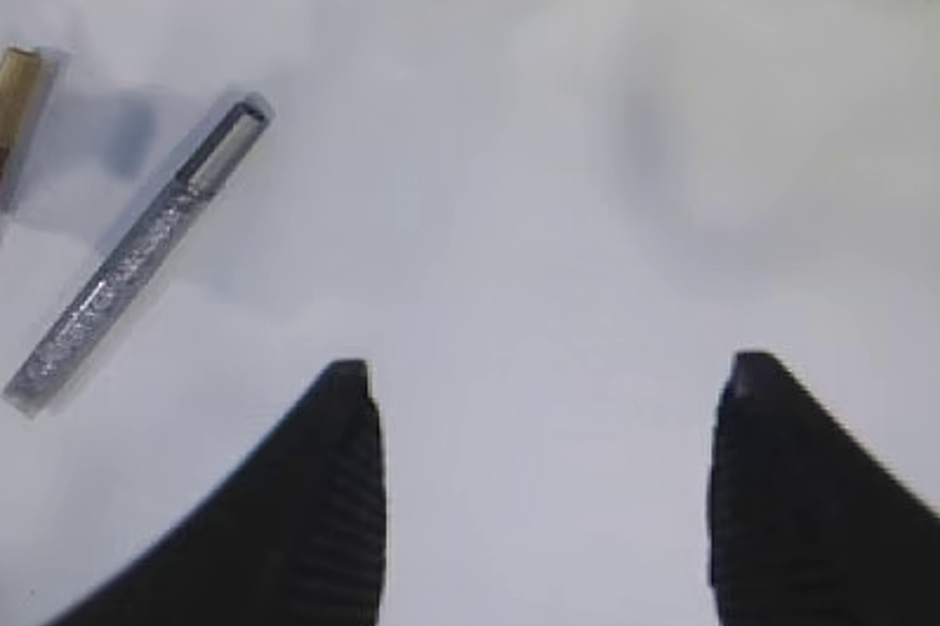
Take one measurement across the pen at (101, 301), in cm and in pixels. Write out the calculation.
Real span ≈ 13.1 cm
Opposite edges: (18, 408), (255, 107)
Span in the image = √((255 − 18)² + (408 − 107)²) = 383 px
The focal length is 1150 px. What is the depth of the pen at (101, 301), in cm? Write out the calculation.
Depth = focal length × real span ÷ span in the image = 1150 × 13.1 ÷ 383 = 39.3 cm
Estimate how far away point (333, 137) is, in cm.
37.8
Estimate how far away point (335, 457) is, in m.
0.096
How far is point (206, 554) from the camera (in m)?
0.082
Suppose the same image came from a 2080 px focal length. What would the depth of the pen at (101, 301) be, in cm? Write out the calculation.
Depth = focal length × real span ÷ span in the image = 2080 × 13.1 ÷ 383 = 71.1 cm
